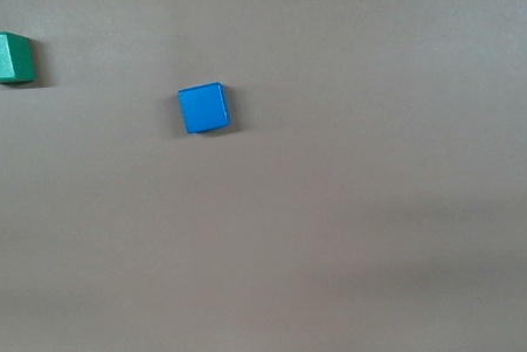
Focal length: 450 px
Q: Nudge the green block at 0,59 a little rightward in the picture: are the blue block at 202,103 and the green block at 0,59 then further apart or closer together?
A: closer together
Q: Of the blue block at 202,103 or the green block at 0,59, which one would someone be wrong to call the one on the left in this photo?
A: the blue block
